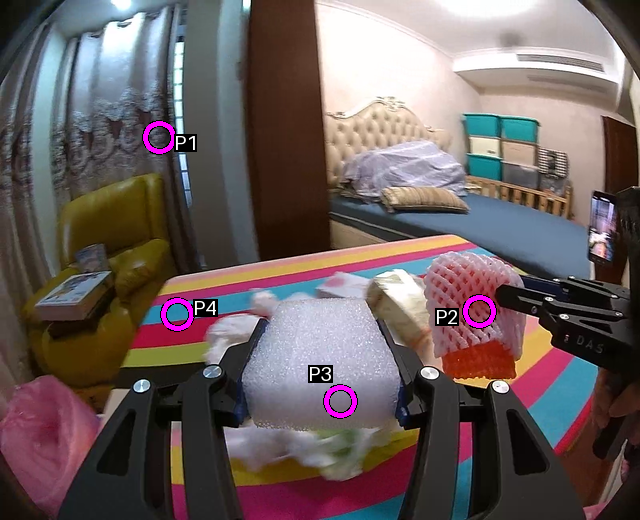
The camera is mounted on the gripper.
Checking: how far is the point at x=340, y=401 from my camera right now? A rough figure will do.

8 centimetres.

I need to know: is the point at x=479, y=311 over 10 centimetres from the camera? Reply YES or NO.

YES.

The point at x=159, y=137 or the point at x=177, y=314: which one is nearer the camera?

The point at x=177, y=314.

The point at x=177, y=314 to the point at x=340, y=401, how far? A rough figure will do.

41 centimetres.

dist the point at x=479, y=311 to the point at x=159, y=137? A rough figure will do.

185 centimetres.

